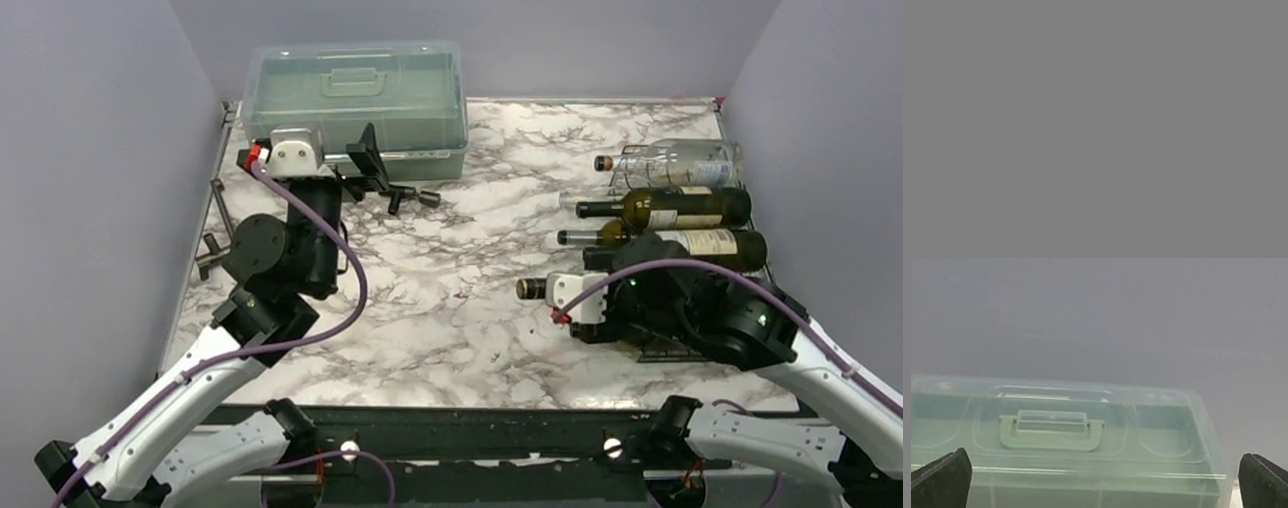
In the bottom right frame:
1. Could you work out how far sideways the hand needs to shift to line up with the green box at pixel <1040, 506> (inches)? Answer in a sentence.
The lateral shift required before the jaws line up with the green box at pixel <1040, 506> is 3.2 inches to the left.
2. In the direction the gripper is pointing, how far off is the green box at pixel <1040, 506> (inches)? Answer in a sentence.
The remaining forward travel before the fingers are even with the green box at pixel <1040, 506> is 5.8 inches.
